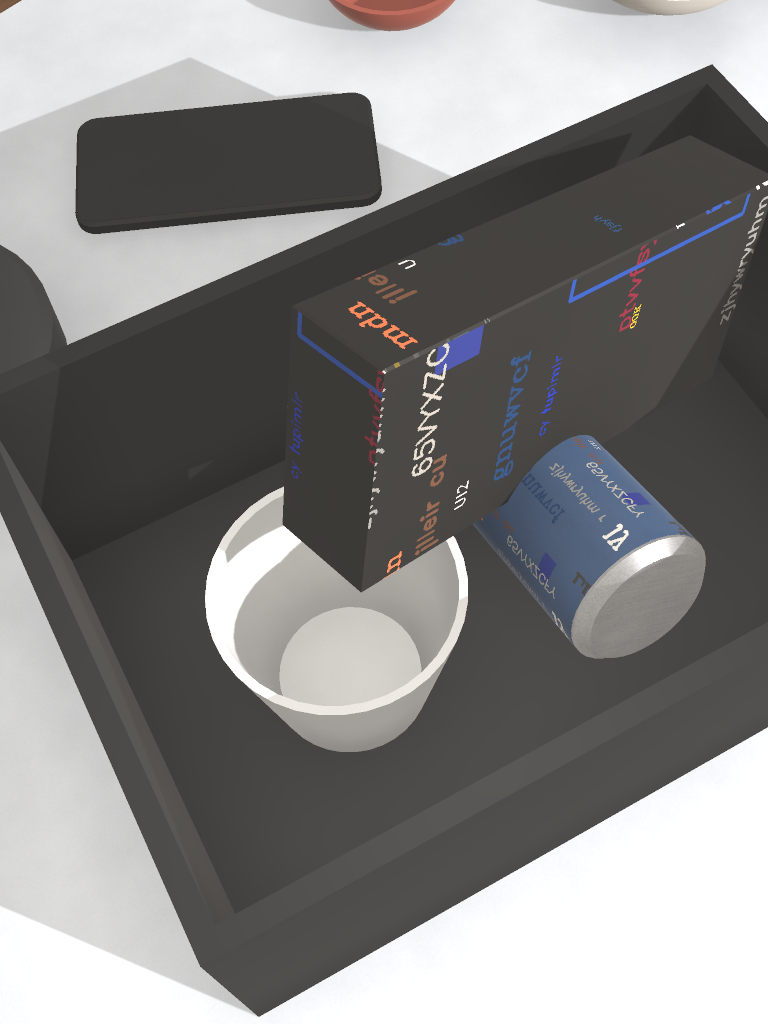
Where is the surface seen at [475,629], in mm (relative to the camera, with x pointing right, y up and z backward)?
(36, -46, -481)

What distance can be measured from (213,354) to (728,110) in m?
0.208

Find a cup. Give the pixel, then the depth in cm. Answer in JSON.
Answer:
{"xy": [331, 631], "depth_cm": 47.8}

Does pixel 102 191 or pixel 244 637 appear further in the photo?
pixel 102 191

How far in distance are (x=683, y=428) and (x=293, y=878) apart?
245 mm

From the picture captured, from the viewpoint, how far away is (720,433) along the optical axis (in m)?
0.519

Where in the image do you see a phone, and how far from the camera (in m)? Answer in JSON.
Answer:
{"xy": [226, 163], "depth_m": 0.594}

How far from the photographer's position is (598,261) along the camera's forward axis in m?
0.372

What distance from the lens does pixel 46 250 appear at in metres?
0.583

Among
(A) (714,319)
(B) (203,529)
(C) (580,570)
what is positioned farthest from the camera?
(B) (203,529)

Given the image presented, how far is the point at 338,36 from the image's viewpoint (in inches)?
25.37

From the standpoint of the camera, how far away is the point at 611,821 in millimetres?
447

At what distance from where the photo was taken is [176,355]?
42.8 cm

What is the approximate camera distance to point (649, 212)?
1.301 feet

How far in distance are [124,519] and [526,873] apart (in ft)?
0.684

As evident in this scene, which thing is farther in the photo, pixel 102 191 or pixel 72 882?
pixel 102 191

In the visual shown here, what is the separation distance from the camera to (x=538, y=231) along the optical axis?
0.382m

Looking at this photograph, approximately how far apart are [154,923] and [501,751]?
139 mm

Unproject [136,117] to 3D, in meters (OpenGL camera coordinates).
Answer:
(-0.123, 0.196, -0.610)
